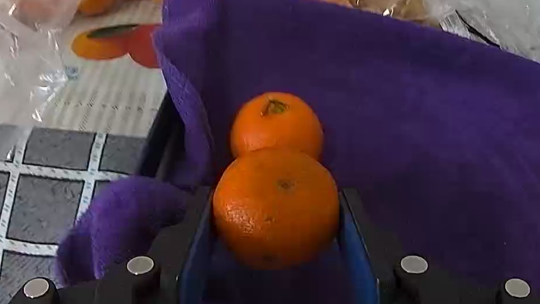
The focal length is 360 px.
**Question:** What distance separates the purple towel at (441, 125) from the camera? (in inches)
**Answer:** Close to 8.5 inches.

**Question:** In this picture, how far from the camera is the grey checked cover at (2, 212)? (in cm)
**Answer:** 12.4 centimeters.

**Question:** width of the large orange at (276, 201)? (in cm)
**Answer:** It's about 3.7 centimeters across.

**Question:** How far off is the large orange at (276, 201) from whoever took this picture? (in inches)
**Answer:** Close to 3.9 inches.

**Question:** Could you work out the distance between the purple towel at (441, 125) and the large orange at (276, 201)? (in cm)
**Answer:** Around 16.1 centimeters, point to point.

